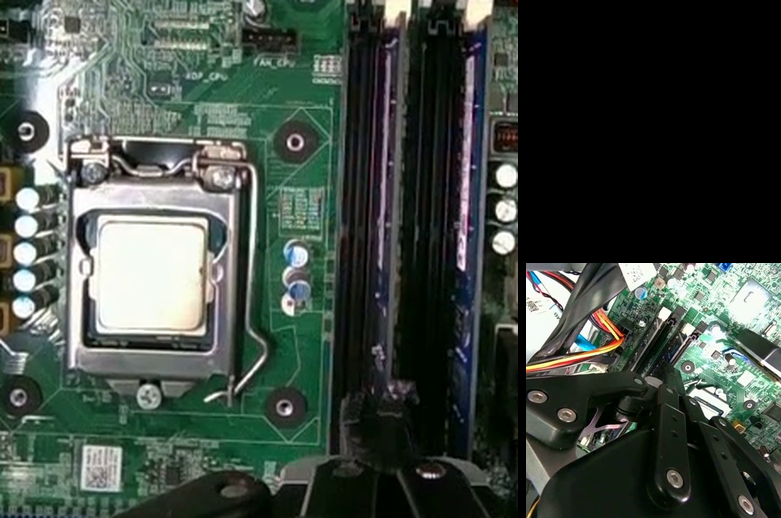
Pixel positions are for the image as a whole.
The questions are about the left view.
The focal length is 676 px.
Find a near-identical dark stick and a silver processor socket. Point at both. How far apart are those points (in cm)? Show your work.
Near-identical dark stick: at (469, 206), depth ≈ 16.9 cm
Silver processor socket: at (157, 272), depth ≈ 18.4 cm
Gap in the image plane ≈ 8.4 cm
Depth gap = 18.4 − 16.9 = 1.5 cm
Straight-line distance = √(gap in the image plane² + depth gap²) = √(8.4² + 1.5²) = 8.5 cm
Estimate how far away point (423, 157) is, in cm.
18.3
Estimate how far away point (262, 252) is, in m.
0.189
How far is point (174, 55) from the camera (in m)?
0.188
